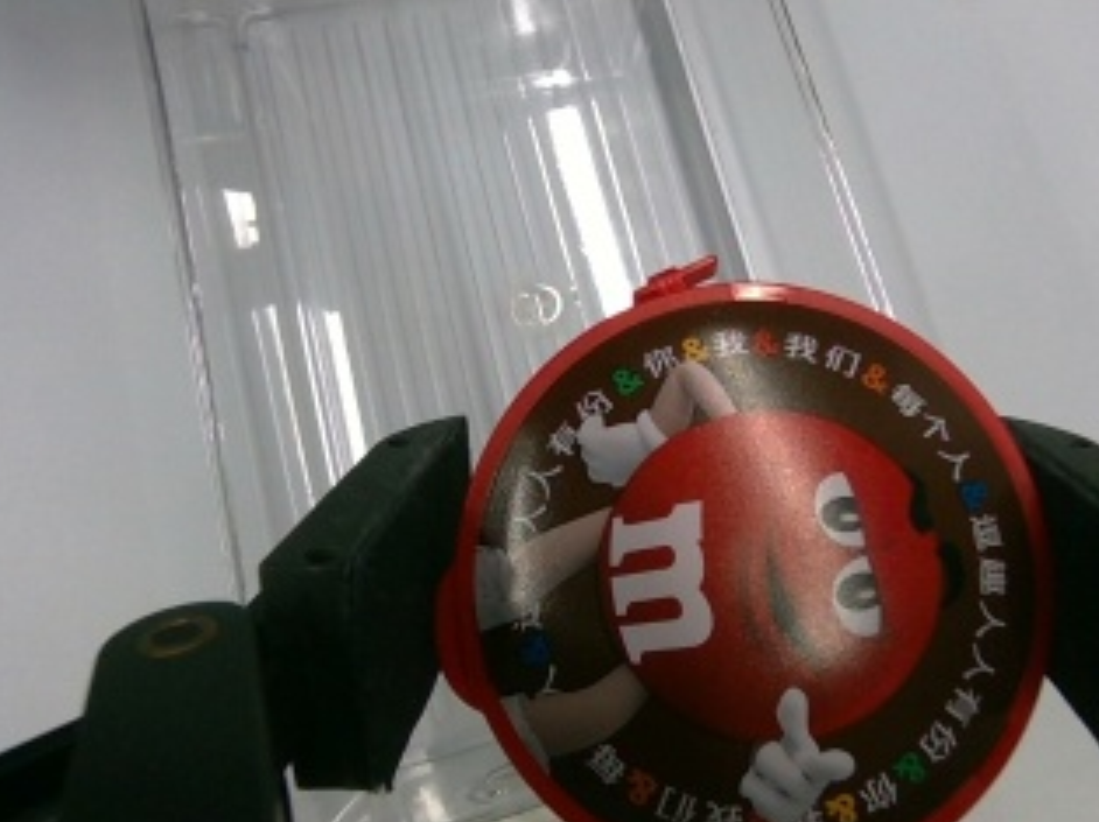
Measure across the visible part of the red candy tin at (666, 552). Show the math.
Physical span ≈ 6.2 cm
Edges: (461, 547), (1045, 564)
Span in the image = √((1045 − 461)² + (564 − 547)²) = 584 px
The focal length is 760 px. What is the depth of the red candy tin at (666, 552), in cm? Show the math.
Depth = focal length × physical span ÷ span in the image = 760 × 6.2 ÷ 584 = 8.1 cm
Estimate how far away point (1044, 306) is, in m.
0.277
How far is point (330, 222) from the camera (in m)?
0.248
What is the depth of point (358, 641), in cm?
6.5
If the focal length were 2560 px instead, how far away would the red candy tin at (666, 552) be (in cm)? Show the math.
Depth = focal length × physical span ÷ span in the image = 2560 × 6.2 ÷ 584 = 27.2 cm
